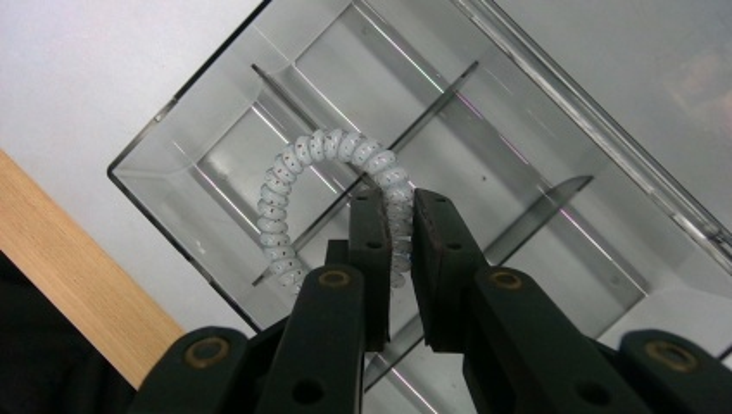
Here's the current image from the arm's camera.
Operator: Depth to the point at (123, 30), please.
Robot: 16.9 centimetres.
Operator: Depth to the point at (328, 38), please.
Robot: 16.2 centimetres.
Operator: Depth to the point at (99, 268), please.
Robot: 19.4 centimetres.
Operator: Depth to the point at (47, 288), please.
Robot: 19.7 centimetres.
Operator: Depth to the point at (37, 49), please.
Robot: 17.1 centimetres.
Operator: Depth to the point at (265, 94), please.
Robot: 16.4 centimetres.
